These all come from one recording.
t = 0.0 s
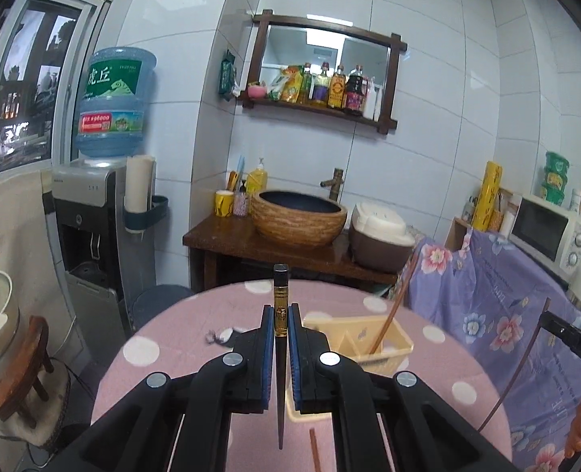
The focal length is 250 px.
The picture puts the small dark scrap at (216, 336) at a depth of 43.6 centimetres.
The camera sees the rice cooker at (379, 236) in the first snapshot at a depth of 77.1 centimetres.
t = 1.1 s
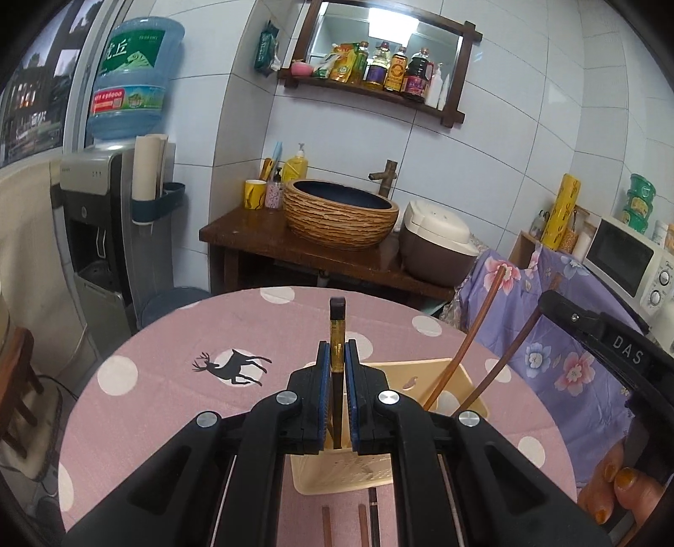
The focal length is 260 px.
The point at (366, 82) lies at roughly 76.7 centimetres from the camera.
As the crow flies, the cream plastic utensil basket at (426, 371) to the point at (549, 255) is 105.0 centimetres.
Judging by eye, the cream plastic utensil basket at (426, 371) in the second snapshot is 21.2 centimetres from the camera.
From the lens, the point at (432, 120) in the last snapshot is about 88.0 centimetres away.
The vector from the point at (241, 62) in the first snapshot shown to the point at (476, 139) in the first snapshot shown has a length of 134.8 centimetres.
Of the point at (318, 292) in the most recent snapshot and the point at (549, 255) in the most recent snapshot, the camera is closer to the point at (318, 292) in the most recent snapshot.
